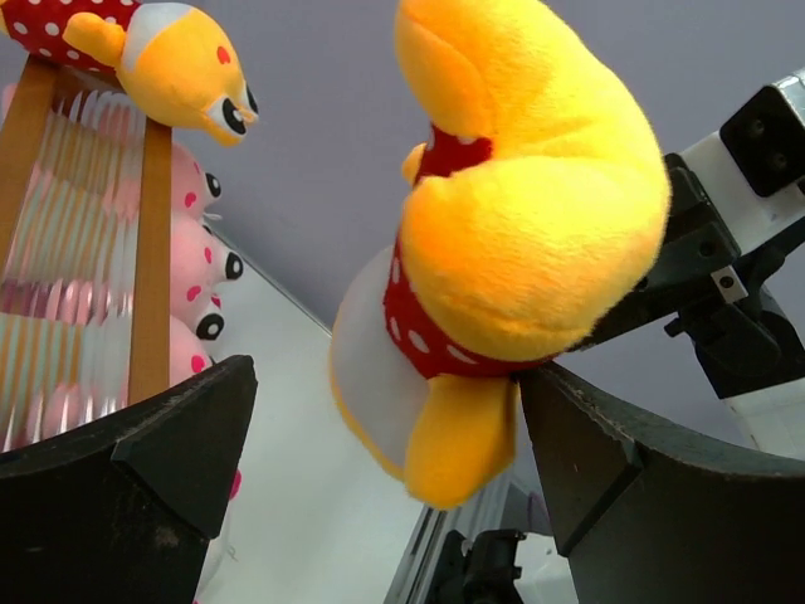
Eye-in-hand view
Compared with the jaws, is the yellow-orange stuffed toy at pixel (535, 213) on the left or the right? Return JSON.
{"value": "right"}
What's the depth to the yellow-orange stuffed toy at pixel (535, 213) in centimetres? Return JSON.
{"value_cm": 9.0}
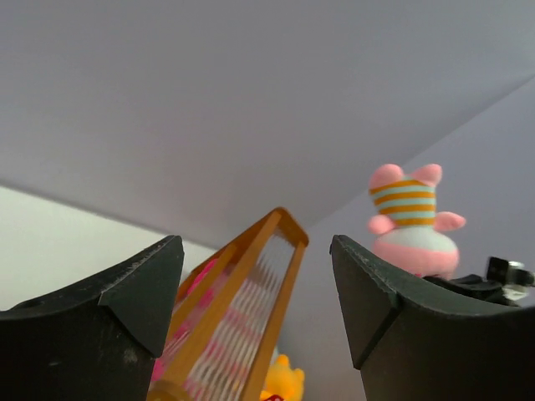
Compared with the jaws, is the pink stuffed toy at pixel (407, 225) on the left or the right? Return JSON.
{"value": "right"}
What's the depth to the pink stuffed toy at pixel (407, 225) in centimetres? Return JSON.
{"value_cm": 44.8}
